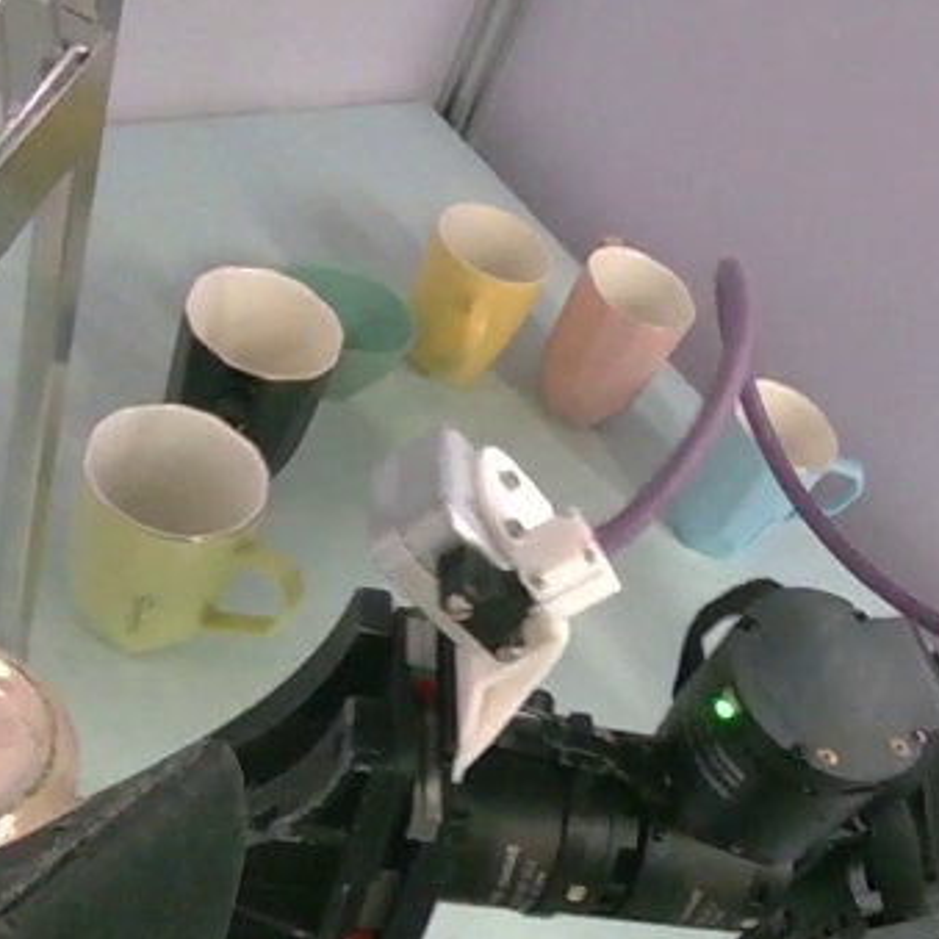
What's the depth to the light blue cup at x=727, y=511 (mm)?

approx. 812 mm

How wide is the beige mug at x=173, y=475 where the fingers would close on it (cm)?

approx. 8.5 cm

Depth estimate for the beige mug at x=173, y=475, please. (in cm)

approx. 57.5 cm

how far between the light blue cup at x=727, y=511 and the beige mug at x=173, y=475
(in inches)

approx. 14.9 in

